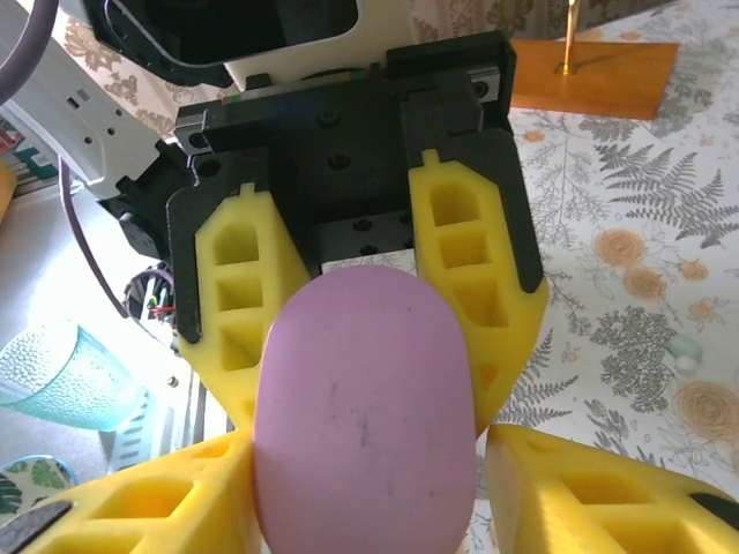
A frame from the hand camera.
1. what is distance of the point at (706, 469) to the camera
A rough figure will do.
28 cm
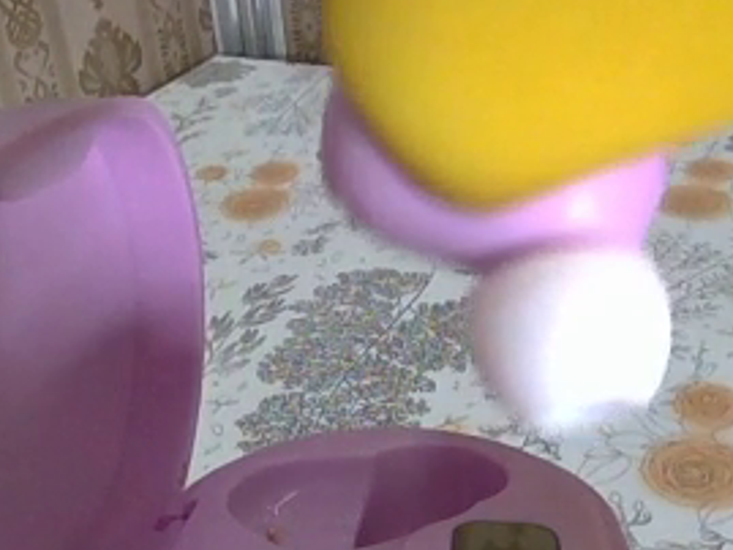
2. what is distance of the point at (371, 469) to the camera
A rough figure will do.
10 cm
